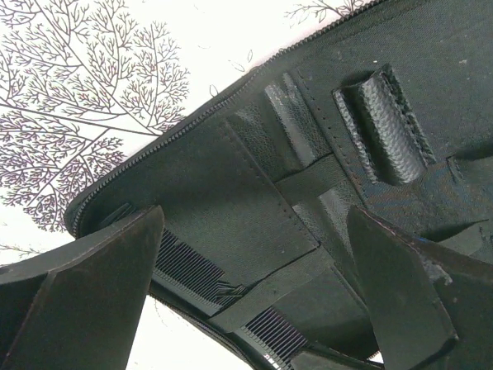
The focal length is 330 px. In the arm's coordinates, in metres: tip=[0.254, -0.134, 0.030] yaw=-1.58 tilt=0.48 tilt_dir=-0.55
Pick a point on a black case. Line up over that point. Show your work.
Black case: at (391, 114)
Where the gripper would land: (250, 203)
Gap right in the picture ≈ 0.054 m
Gap up in the picture ≈ 0.046 m
Picture right, in the arm's axes = (cos(yaw), sin(yaw)) = (cos(-1.58), sin(-1.58)) = (-0.009, -1.000)
Picture up, in the arm's axes = (-sin(yaw), cos(yaw)) = (1.000, -0.009)
Move = gap right × picture right + gap up × picture up = 0.054 × (-0.009, -1.000) + 0.046 × (1.000, -0.009) = (0.046, -0.054) m
New position = tip + move = (0.254, -0.134) + (0.046, -0.054) = (0.300, -0.188) m
Length of the move = √(0.046² + (-0.054)²) = 0.071 m
Lined up before the move (within 0.02 m)? 0.071 ≥ 0.02, so no
